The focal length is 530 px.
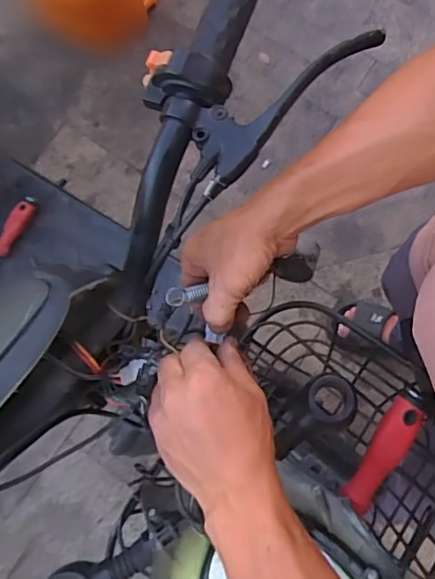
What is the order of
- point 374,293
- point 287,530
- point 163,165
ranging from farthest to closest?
point 374,293
point 163,165
point 287,530

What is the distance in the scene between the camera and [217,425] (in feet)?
1.204

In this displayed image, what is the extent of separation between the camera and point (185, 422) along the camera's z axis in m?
0.375

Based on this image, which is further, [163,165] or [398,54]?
[398,54]

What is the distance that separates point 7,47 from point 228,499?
4.421 feet

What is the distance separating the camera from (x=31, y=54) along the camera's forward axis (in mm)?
1358

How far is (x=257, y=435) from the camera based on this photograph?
36.9 cm

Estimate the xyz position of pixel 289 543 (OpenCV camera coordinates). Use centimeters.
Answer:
(4.4, 14.2, 32.8)

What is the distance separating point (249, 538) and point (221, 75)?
0.294 metres

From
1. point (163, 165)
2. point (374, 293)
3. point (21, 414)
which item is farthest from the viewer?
point (374, 293)

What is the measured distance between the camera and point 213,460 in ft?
1.202

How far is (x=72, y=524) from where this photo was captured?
1.259 metres

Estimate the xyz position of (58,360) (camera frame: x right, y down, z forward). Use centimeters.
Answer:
(-11.8, 5.0, 44.4)

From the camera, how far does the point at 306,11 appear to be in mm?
1305

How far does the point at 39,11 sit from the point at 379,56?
0.851 meters

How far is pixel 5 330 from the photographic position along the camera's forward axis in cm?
39.5

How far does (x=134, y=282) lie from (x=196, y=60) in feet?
0.555

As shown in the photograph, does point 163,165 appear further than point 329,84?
No

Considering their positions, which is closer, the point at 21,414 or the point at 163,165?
the point at 163,165

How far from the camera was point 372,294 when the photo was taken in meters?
1.226

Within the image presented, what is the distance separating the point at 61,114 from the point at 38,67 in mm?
172

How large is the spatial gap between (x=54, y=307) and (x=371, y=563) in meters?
0.308

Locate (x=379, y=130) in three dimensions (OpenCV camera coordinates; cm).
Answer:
(11.6, -11.4, 35.5)
